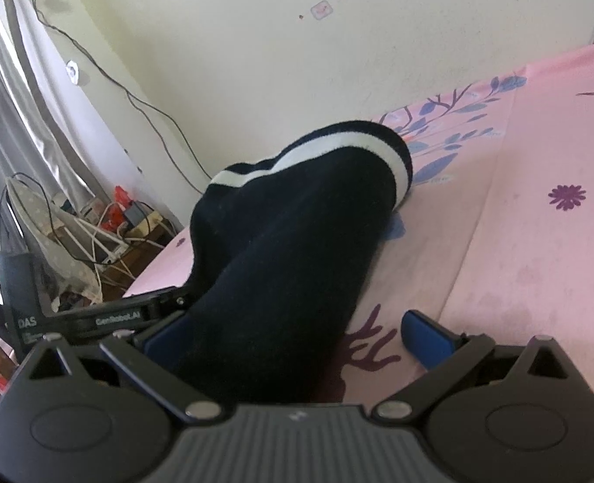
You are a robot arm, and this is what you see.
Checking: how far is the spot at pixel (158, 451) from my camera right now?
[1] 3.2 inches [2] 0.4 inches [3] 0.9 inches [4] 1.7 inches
[4] 1.7 inches
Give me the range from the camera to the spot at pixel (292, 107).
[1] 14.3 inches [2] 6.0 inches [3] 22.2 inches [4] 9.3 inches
[3] 22.2 inches
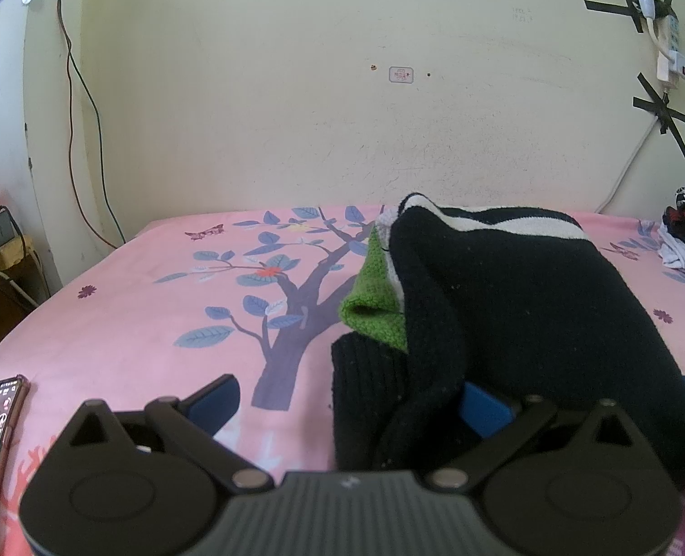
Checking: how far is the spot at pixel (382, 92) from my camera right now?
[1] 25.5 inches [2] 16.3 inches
[2] 16.3 inches
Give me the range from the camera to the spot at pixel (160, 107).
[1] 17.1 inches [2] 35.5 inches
[1] 17.1 inches
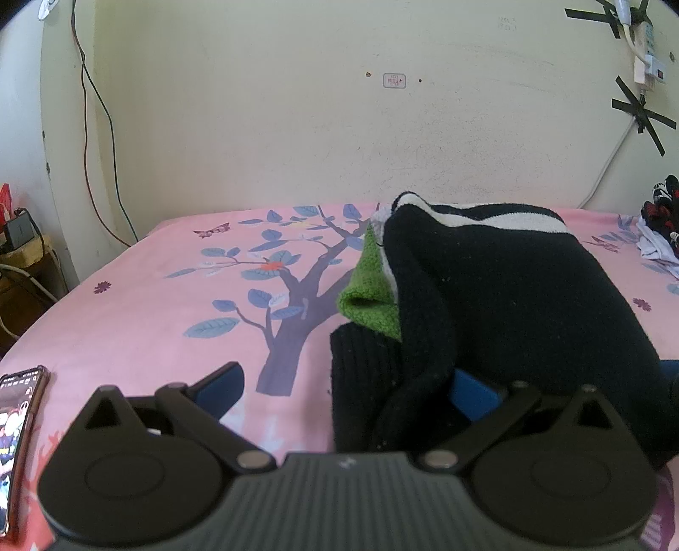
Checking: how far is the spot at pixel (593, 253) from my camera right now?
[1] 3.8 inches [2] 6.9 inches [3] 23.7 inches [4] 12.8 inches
[4] 12.8 inches
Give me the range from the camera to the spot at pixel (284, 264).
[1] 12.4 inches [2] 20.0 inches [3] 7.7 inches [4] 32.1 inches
[1] 12.4 inches
